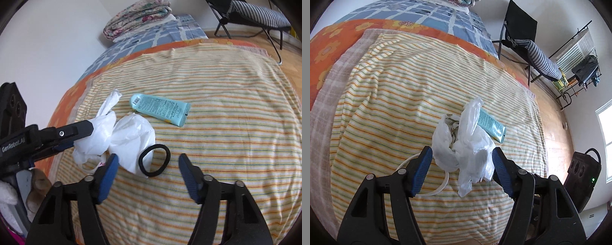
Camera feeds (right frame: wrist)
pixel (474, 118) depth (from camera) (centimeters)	13.8
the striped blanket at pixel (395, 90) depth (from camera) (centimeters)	15.7
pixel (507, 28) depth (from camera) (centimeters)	82.2
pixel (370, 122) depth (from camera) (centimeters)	12.3
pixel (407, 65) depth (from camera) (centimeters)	18.4
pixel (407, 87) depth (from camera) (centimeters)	16.9
